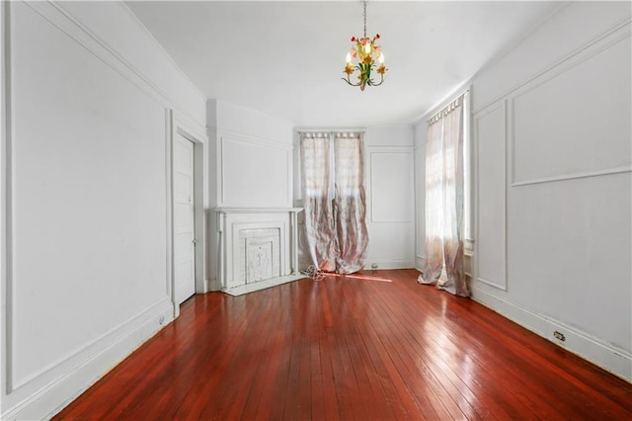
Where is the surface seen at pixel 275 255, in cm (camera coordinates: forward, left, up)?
(507, 73, -80)

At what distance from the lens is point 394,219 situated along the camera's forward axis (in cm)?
577

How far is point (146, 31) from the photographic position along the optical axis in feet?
8.59

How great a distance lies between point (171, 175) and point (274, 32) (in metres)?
1.78

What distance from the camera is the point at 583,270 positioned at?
230cm

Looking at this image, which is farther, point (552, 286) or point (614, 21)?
point (552, 286)

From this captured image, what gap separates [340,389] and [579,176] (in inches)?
97.6

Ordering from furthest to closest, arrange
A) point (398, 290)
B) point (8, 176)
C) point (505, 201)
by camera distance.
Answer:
point (398, 290) > point (505, 201) > point (8, 176)

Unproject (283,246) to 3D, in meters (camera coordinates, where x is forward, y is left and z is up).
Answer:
(5.20, 0.58, -0.65)

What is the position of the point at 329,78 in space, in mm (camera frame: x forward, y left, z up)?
(3619, -169, 1668)

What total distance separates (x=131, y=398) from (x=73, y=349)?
48 centimetres

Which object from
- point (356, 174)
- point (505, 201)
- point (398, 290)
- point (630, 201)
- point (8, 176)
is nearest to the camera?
point (8, 176)

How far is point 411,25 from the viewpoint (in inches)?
103

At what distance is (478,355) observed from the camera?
2.34m

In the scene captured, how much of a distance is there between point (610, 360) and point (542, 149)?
175cm

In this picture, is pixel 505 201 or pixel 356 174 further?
pixel 356 174

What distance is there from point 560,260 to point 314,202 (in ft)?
12.4

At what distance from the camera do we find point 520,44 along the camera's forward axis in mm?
2908

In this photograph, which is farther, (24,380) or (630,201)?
(630,201)

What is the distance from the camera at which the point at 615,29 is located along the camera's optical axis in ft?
6.73

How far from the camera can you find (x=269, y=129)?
5.04 metres

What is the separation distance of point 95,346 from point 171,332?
2.76 ft

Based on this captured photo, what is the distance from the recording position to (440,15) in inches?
97.5
